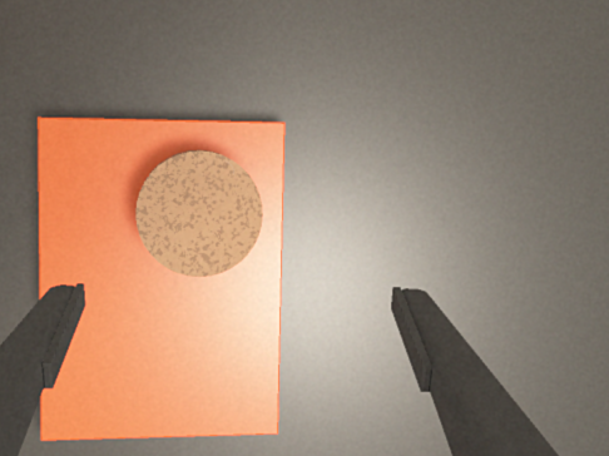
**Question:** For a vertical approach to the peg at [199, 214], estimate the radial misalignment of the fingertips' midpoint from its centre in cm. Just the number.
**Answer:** 0.3

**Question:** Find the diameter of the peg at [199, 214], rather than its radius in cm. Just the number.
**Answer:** 4.0

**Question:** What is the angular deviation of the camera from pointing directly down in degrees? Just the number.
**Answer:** 12

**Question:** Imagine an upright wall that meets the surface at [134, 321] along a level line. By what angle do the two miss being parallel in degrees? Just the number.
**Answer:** 90

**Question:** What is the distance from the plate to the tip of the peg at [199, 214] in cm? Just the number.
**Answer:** 1.3

